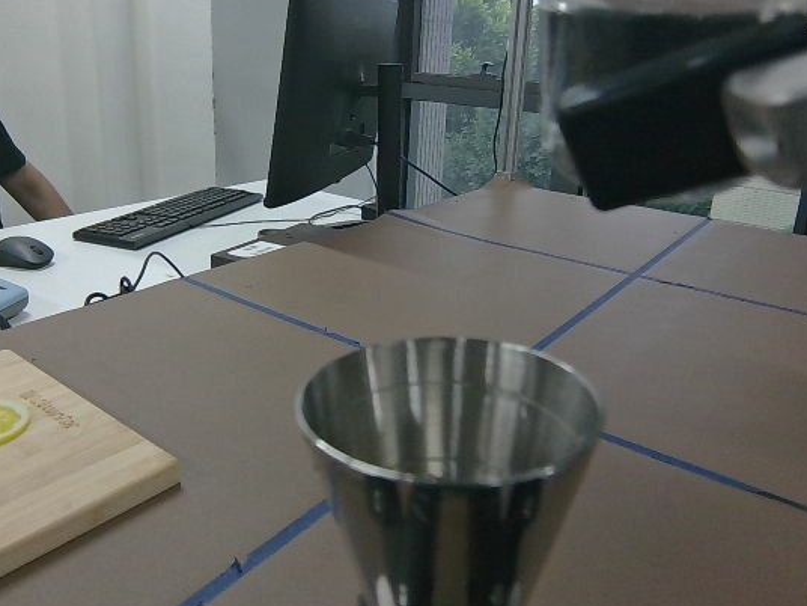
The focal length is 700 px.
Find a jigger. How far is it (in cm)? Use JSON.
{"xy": [450, 442], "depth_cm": 13.5}
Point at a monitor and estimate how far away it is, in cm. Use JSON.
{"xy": [341, 30], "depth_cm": 107.5}
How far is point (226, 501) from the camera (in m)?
0.44
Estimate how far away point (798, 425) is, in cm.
55.4
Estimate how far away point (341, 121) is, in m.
1.17
